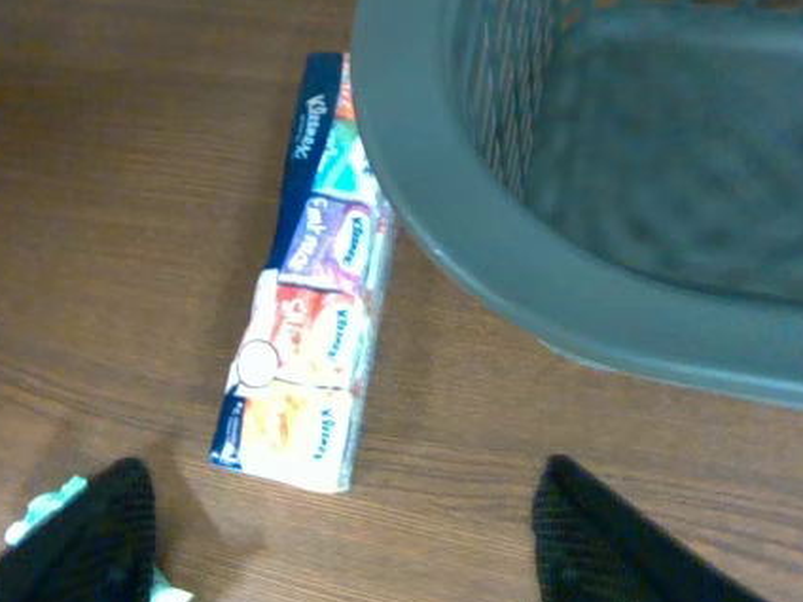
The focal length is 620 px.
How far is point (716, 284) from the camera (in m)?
0.340
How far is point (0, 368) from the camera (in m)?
0.438
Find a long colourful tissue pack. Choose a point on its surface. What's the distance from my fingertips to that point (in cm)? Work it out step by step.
Where the fingertips would meet: pixel (362, 492), depth ≈ 9.5 cm
Long colourful tissue pack: pixel (313, 292), depth ≈ 35.0 cm
Ahead = object depth − fingertip depth = 35.0 − 9.5 = 25.5 cm
Right of the fingertips ≈ -3.1 cm
Down from the fingertips ≈ -2.4 cm
Straight-line distance = √(ahead² + right² + down²) = √(25.5² + (-3.1)² + (-2.4)²) = 25.8 cm
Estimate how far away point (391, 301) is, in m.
0.402
